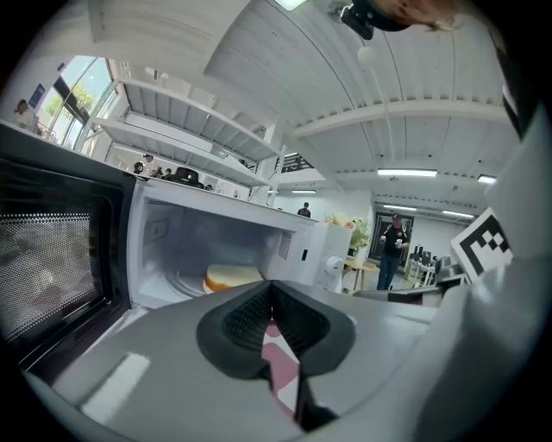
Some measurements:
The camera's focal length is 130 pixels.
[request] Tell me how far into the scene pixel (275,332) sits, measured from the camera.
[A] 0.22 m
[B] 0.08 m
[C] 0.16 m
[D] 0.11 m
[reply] [A]
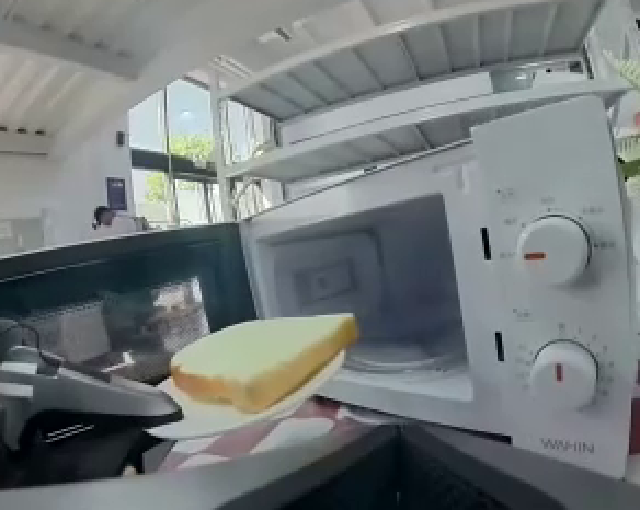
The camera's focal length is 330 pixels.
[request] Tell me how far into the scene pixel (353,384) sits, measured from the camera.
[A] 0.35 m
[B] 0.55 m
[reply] [A]
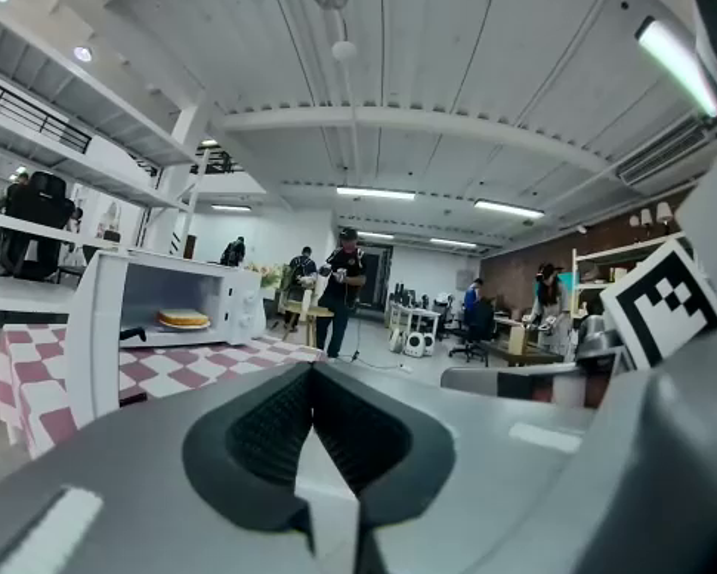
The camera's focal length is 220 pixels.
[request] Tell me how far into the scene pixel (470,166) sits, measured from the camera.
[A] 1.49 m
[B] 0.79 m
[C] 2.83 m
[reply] [C]
